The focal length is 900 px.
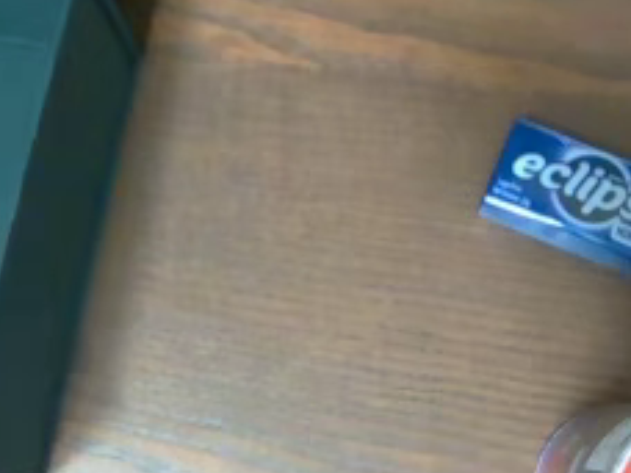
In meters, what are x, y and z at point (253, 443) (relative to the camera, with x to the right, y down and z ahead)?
(-0.024, 0.079, 0.344)

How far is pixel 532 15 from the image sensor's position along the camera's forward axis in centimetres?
37.7

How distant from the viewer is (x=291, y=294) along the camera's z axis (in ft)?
1.167

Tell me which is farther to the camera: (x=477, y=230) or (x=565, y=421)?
(x=477, y=230)

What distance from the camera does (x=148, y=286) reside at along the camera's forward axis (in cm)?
35.9

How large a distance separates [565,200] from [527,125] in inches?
1.28

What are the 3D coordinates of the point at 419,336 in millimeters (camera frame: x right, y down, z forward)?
(40, 38, 350)

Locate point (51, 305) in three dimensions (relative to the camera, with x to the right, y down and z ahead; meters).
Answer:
(-0.097, 0.025, 0.328)

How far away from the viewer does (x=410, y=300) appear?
0.353 m

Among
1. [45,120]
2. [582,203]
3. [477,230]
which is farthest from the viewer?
[477,230]

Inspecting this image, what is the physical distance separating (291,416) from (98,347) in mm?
81

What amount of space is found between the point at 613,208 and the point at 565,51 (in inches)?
3.05

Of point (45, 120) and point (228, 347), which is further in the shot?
point (228, 347)

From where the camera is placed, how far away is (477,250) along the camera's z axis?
1.169 ft

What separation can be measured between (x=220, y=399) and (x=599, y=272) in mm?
155

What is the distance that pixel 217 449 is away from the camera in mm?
344

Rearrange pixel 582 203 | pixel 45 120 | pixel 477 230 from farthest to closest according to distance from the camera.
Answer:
pixel 477 230 > pixel 582 203 > pixel 45 120

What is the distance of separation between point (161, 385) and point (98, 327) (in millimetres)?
35

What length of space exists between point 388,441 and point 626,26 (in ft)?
0.646

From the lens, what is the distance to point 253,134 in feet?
1.218

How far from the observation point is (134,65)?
372 millimetres

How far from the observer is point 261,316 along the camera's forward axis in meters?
0.354

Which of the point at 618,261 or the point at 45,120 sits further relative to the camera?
the point at 618,261
